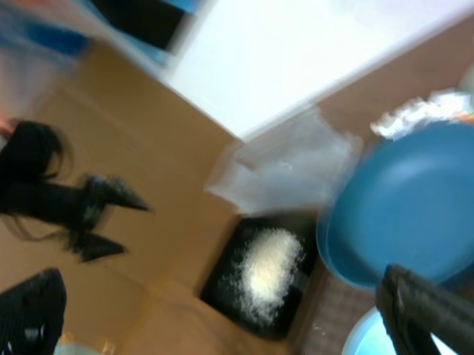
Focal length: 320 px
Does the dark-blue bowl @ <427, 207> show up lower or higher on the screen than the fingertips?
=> higher
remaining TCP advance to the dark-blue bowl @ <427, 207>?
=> 8.9 inches
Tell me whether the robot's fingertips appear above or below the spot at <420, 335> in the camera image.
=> above
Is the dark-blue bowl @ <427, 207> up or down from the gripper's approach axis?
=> down
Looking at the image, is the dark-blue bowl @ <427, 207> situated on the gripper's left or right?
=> right
